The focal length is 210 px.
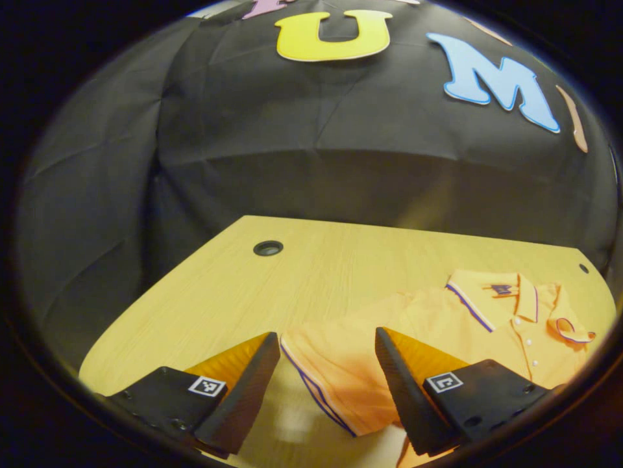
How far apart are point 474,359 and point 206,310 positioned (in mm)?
337

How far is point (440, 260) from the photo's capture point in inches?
12.68

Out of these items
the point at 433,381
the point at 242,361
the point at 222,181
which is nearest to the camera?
the point at 433,381

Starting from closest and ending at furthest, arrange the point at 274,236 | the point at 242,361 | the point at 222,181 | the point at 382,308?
the point at 242,361, the point at 382,308, the point at 274,236, the point at 222,181

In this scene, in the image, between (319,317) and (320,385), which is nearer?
(320,385)

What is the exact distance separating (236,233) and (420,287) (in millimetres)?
393

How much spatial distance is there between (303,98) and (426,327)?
1.902 feet

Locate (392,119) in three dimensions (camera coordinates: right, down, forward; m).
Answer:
(0.178, -0.296, 0.380)

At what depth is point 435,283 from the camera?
0.886 ft

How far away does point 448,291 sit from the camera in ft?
0.790

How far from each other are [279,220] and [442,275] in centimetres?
38.7

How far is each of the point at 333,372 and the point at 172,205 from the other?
78.4 cm

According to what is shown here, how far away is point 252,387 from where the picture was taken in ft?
0.239

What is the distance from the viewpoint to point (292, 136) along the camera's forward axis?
46.1 centimetres

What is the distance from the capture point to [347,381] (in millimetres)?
138

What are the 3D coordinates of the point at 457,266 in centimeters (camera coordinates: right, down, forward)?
(26.2, 6.5, 30.4)

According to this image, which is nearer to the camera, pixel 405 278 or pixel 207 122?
pixel 405 278

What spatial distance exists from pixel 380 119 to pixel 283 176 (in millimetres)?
286

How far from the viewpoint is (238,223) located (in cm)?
50.7

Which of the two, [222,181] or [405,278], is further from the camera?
[222,181]

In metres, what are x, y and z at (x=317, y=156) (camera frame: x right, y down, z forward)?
(0.013, -0.208, 0.459)

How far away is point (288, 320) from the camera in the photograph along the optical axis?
22.7 cm

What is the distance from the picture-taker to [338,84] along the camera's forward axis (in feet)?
1.256
